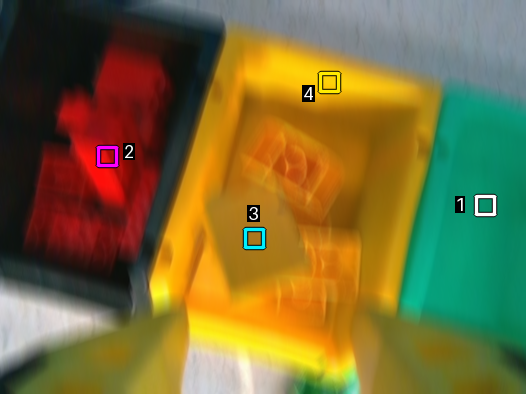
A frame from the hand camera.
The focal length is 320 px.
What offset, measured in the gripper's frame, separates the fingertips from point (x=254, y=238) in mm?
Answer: For the tool tip to get to point (x=254, y=238), move it 5 mm to the left, 6 mm up and 34 mm forward.
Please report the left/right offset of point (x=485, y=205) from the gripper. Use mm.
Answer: The left-right offset of point (x=485, y=205) with respect to the end effector is 164 mm to the right.
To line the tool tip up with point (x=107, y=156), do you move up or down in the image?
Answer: In the gripper's camera frame, the direction toward point (x=107, y=156) is up.
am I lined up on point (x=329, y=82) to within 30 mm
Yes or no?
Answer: no
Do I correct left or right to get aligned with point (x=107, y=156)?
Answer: Measured against the claw, point (x=107, y=156) lies left.
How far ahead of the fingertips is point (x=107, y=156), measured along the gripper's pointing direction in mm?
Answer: Point (x=107, y=156) lies ahead of the gripper tips, along the gripper axis, by 100 mm.
